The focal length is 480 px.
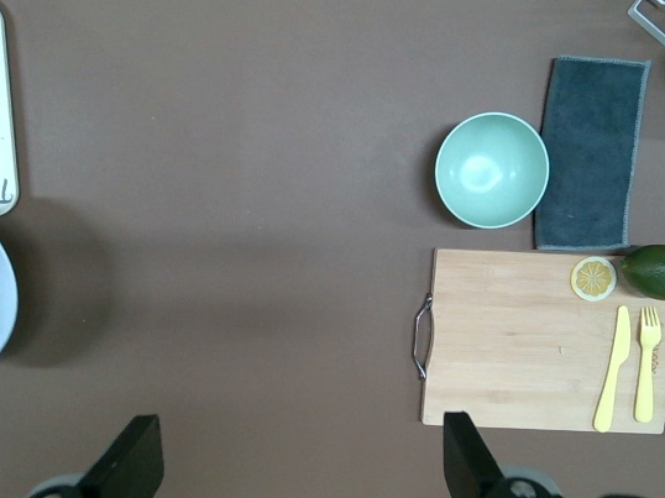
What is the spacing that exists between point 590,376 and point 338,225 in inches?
15.26

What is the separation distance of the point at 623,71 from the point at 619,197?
0.155m

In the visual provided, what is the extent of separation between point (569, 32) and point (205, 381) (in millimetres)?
636

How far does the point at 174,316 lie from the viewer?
2.036 ft

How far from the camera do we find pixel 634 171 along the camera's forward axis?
1.967ft

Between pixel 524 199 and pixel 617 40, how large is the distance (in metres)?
0.232

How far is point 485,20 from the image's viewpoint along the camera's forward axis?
0.573 metres

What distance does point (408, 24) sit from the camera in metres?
0.573

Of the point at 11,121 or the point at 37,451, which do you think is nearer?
the point at 11,121

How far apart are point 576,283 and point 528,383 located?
0.145 m

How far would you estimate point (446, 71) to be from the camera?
581mm

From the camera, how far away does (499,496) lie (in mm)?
103

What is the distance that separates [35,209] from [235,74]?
1.000ft

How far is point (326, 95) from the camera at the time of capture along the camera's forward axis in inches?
23.01

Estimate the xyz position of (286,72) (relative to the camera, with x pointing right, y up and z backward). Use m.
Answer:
(-0.056, 0.215, -0.580)

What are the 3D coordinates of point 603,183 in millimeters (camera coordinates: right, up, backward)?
(344, 83, -600)

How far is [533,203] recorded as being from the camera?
0.557m

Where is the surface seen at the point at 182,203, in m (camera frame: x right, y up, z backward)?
(-0.189, 0.058, -0.601)

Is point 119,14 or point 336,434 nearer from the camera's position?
point 119,14

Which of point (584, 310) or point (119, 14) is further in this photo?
point (584, 310)

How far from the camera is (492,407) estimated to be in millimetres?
629
